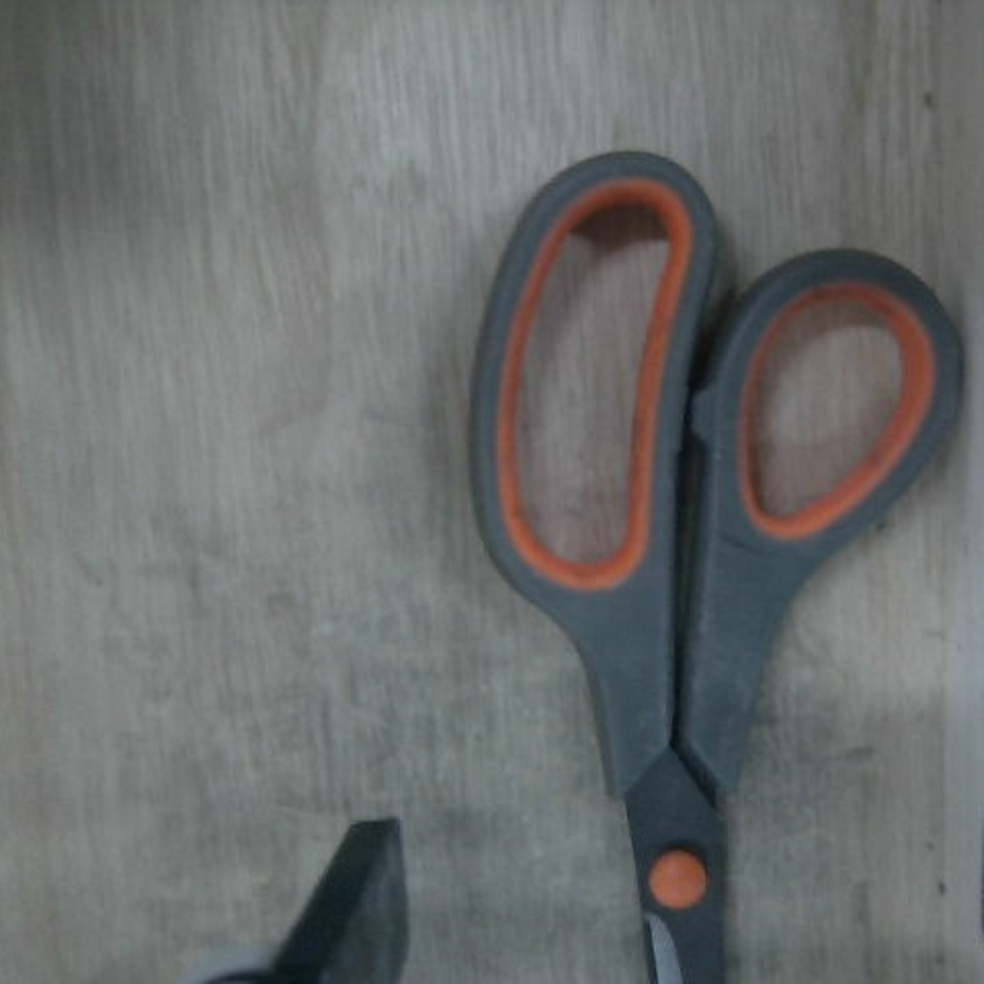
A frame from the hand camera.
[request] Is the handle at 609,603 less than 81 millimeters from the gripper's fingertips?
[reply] Yes
